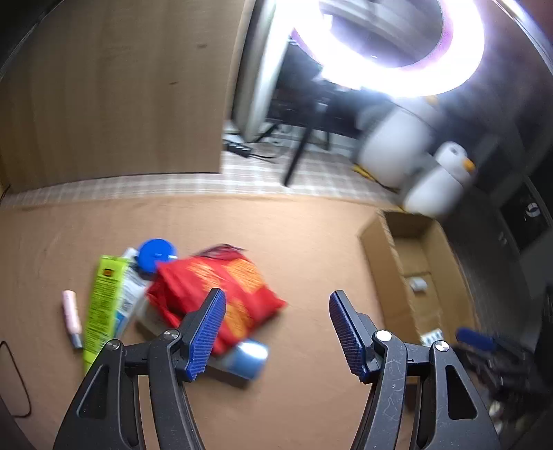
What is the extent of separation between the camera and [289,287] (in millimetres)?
259

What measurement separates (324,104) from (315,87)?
36mm

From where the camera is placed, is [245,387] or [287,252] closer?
[245,387]

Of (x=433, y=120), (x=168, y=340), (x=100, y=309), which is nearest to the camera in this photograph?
(x=168, y=340)

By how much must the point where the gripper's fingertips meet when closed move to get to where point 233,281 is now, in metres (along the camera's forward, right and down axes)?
(0.060, -0.040, 0.008)

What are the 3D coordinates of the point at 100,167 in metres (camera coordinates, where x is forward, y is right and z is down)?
(0.256, -0.302, -0.117)

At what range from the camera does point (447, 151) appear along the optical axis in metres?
0.276

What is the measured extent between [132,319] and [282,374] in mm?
179

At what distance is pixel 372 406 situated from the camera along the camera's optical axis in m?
0.041

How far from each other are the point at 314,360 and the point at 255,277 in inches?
4.82

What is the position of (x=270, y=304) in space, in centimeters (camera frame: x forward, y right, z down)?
(20.5, -0.7, 6.9)

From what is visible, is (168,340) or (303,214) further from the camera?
(303,214)

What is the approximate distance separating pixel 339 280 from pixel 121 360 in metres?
0.271

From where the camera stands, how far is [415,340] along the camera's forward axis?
0.642 ft

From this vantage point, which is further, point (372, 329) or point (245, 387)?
point (245, 387)

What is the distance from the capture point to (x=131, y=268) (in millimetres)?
211

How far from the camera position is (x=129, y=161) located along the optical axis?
0.892 feet

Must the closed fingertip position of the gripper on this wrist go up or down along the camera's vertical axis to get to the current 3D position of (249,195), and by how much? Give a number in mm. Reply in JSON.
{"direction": "up", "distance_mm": 96}

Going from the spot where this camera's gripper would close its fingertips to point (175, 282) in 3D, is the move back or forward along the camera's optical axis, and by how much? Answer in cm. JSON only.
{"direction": "forward", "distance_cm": 3.6}

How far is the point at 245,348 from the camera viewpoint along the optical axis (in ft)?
0.601

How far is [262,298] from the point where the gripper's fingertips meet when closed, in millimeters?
76

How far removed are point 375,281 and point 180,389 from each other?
0.988 feet

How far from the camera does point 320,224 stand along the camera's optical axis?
1.078ft

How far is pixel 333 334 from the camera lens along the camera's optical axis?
23.8 centimetres

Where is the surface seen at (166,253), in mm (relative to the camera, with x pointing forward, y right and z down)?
(227, -131, 21)

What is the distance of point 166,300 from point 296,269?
0.549 ft

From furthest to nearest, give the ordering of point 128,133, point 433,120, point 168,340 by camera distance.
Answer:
1. point 433,120
2. point 128,133
3. point 168,340
